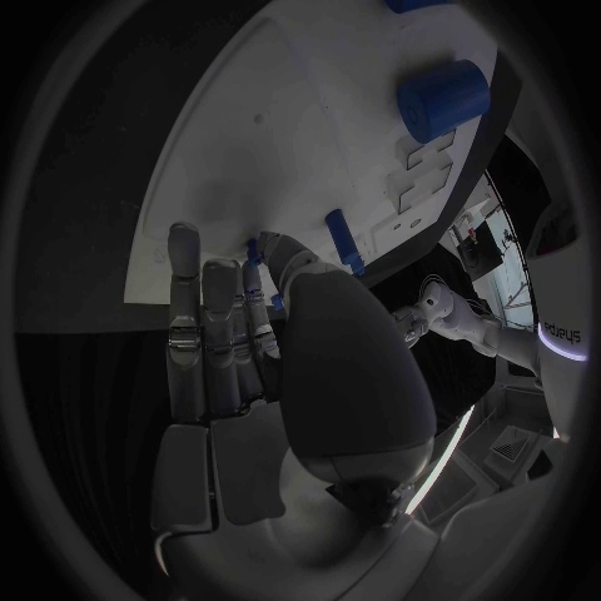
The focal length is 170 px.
- nearer item, the point at (349,197) vs the point at (329,143): point at (329,143)
- camera range to the point at (349,213) (centimetres): 14.3
- the point at (407,183) depth from viewpoint (centimetres): 12.2
- sensor-to-point at (381,204) distance (centimetres): 17.0
- the point at (388,173) vs the point at (162,178) closest: point at (162,178)
- range the point at (388,173) to the point at (329,143) (centimetres): 9.1
- dist the point at (349,197) to the point at (407,183) (centimetres): 6.3
